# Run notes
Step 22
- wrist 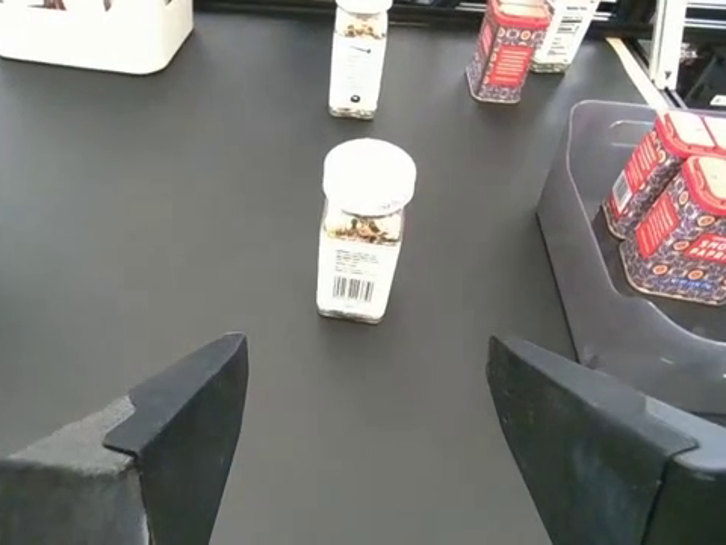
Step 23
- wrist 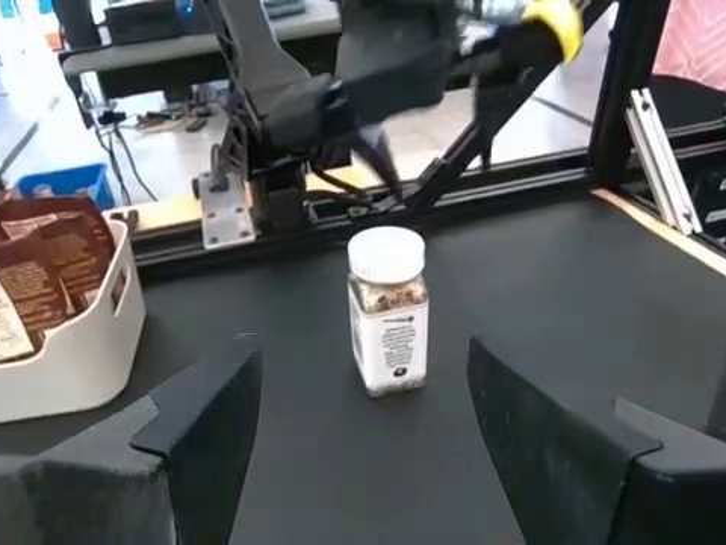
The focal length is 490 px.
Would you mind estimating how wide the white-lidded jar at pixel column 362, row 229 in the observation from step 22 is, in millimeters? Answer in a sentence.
A grasp on the white-lidded jar at pixel column 362, row 229 in the observation from step 22 requires a jaw opening of about 41 mm.

